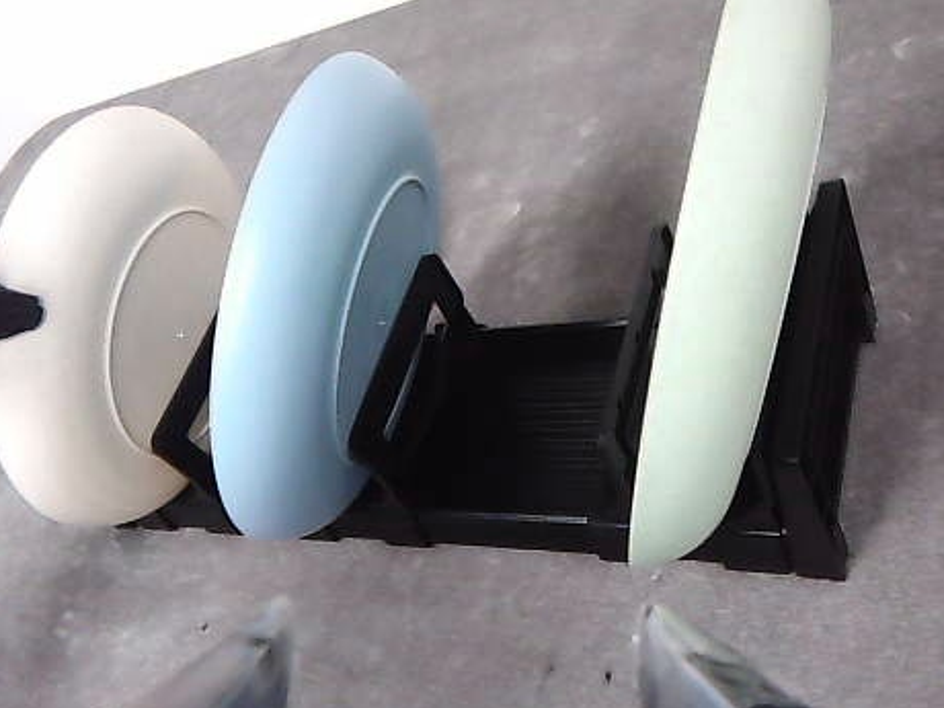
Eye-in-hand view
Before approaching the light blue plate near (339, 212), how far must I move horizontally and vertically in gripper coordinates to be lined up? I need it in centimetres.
left: 4.2, up: 3.7
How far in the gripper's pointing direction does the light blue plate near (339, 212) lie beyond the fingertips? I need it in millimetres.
199
